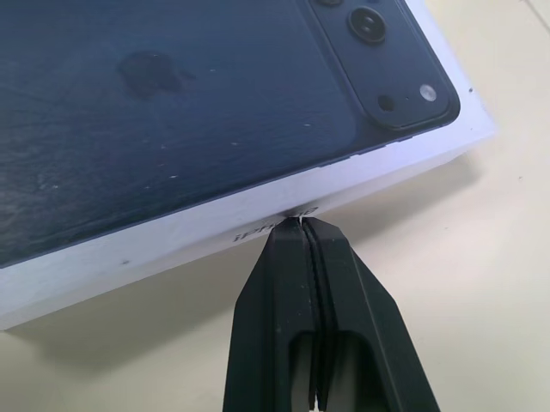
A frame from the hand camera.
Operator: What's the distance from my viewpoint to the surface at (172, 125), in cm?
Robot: 8.5 centimeters
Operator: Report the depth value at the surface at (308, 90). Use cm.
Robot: 9.9 centimeters
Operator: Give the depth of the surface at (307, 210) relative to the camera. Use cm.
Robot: 10.0 centimeters
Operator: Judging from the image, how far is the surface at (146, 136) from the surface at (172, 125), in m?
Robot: 0.007 meters
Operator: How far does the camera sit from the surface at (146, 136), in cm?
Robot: 8.3 centimeters
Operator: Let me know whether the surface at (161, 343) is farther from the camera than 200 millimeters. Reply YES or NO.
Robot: NO
